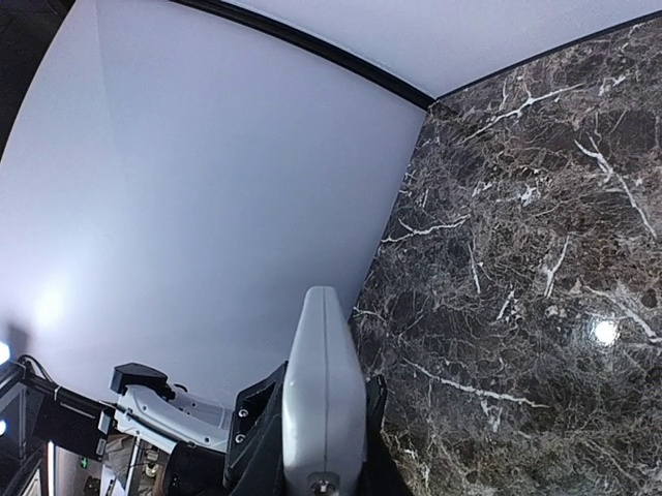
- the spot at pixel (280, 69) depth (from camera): 73.6 cm
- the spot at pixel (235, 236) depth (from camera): 75.3 cm
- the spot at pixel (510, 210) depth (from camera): 42.1 cm
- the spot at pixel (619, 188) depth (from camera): 26.6 cm
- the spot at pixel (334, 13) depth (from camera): 60.6 cm
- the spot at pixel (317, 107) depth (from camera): 76.6 cm
